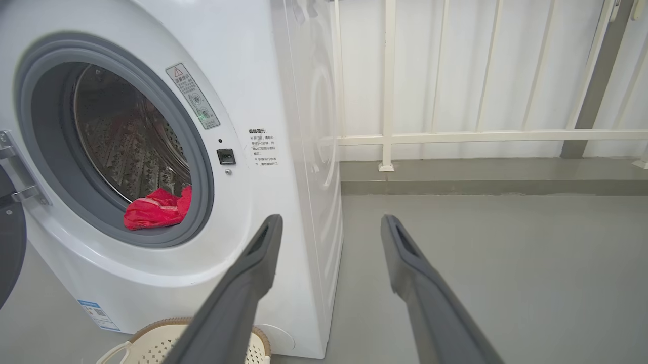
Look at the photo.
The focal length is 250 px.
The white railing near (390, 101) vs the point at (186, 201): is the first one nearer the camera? no
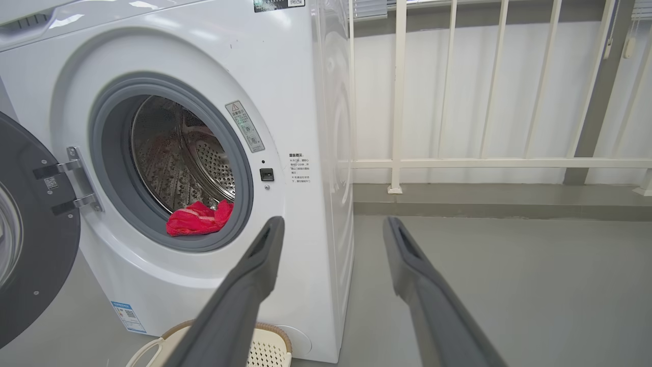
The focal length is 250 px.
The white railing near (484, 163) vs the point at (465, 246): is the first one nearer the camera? no
